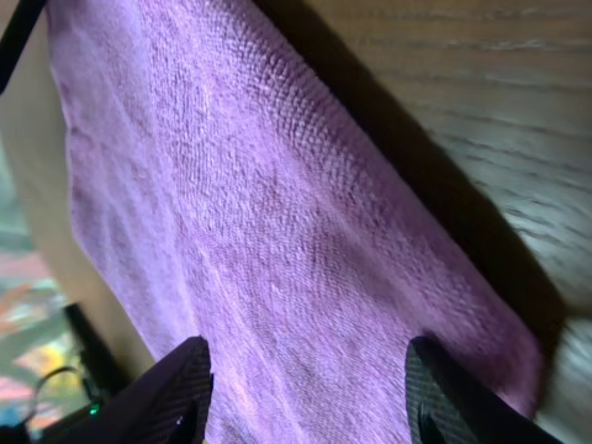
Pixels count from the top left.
distance camera to the point at (x=41, y=287): 44.8 inches.
distance camera to the point at (x=226, y=275): 6.1 inches.
distance camera to the point at (x=450, y=228): 3.3 inches.
distance camera to the point at (x=54, y=322): 47.5 inches.
distance camera to the point at (x=485, y=65): 2.7 inches.
